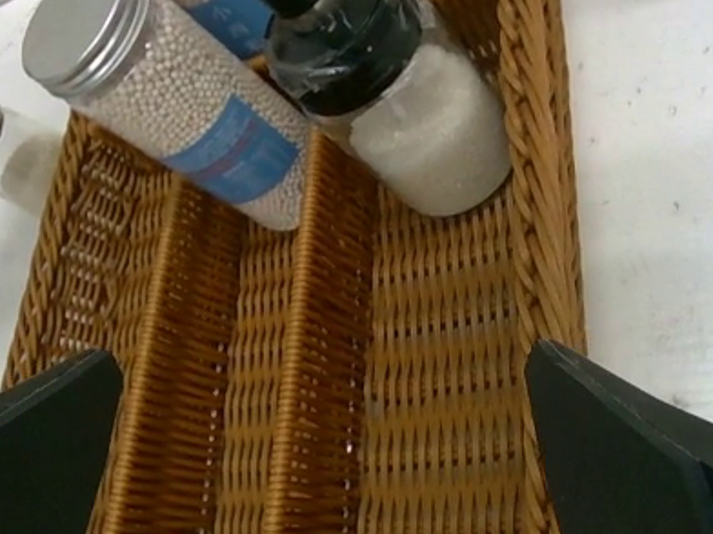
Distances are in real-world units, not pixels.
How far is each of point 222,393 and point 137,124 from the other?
5.54 inches

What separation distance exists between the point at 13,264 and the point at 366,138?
0.368 metres

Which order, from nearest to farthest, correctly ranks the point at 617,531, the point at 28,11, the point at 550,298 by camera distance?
the point at 617,531 → the point at 550,298 → the point at 28,11

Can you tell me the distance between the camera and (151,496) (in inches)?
12.22

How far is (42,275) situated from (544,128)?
28.3 cm

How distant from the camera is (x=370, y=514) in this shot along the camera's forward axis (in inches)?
11.50

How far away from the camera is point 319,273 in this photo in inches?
11.77

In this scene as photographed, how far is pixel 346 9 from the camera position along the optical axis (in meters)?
0.239

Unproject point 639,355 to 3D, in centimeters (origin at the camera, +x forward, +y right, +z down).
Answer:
(26.9, 10.6, 3.3)

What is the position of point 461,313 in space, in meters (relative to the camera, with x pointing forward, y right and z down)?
(0.305, 0.044, 0.020)

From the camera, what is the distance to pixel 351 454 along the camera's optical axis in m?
0.300

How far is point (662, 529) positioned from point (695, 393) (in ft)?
0.616

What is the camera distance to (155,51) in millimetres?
271

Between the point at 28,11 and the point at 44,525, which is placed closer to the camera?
the point at 44,525

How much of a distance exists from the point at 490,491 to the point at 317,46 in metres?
0.175

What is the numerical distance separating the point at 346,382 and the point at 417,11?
151 millimetres

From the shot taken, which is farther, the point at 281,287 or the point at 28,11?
the point at 28,11

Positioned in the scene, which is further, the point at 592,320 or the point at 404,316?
the point at 404,316

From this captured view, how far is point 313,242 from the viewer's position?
299mm

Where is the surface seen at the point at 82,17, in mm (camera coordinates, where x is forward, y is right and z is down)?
(265, -103, -94)

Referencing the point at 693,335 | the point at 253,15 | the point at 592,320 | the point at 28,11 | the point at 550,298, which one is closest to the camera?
the point at 550,298

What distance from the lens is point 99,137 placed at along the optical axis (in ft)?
1.393

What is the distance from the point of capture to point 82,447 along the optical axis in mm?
127
